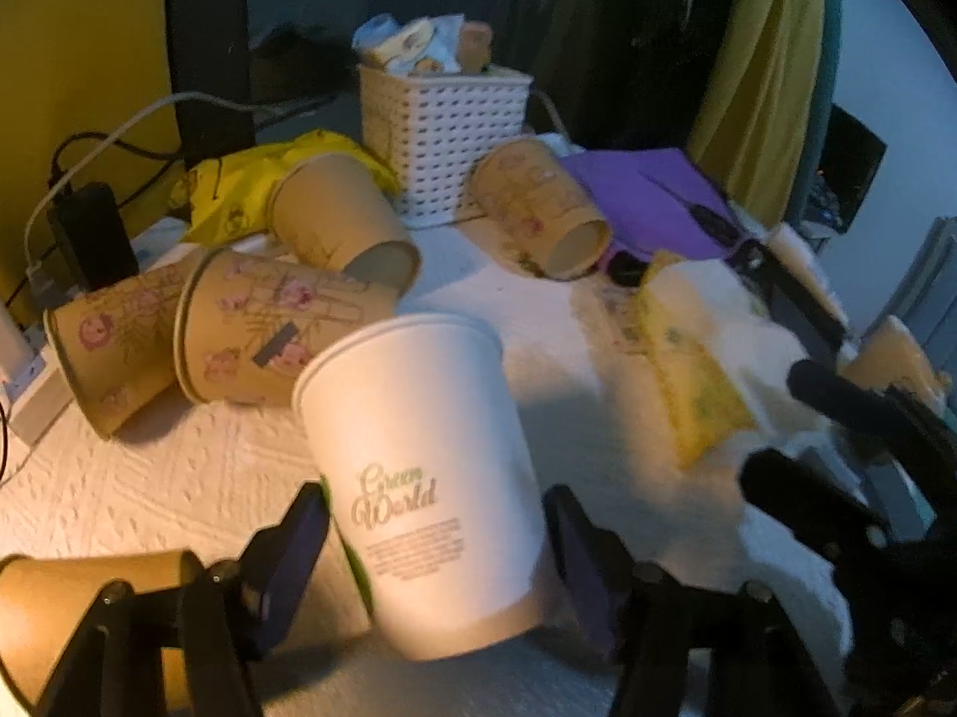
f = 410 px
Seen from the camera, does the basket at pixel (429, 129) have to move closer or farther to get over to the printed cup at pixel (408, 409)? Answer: closer
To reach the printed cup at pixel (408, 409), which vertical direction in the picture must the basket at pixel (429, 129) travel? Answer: down
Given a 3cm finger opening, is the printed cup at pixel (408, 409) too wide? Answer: yep
